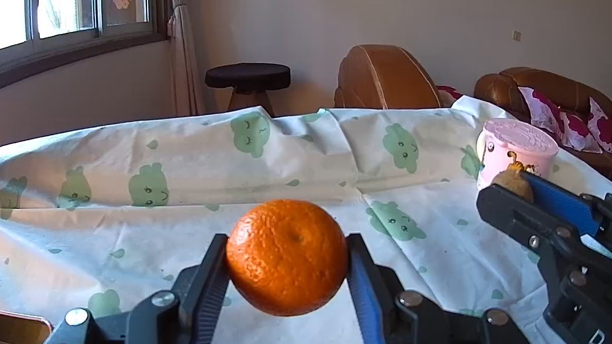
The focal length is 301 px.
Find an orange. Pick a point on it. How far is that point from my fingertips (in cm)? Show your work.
Where the fingertips would meet: pixel (286, 243), depth ≈ 13.1 cm
Orange: pixel (286, 255), depth ≈ 9.5 cm
Ahead = object depth - fingertip depth = 9.5 - 13.1 = -3.6 cm
Right of the fingertips ≈ 0.0 cm
Down from the fingertips ≈ -0.5 cm
Distance = sqrt(ahead^2 + right^2 + down^2) = sqrt((-3.6)^2 + 0.0^2 + (-0.5)^2) = 3.6 cm
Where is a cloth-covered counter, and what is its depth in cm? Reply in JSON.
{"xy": [198, 222], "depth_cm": 26.2}
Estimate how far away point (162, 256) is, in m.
0.22
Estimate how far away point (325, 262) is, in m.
0.10
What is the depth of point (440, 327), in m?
0.06
